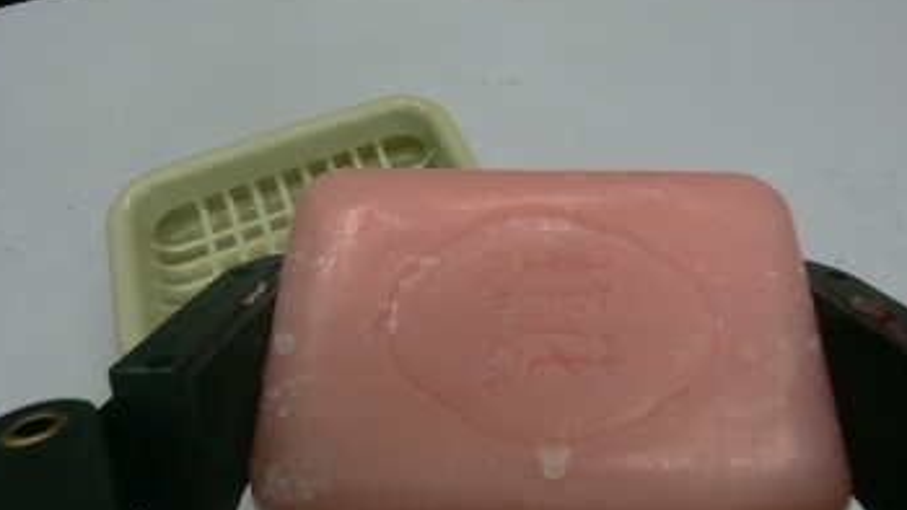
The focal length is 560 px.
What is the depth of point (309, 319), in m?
0.075
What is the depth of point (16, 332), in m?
0.196
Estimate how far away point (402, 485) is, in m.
0.067
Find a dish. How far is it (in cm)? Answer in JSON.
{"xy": [234, 205], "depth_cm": 20.5}
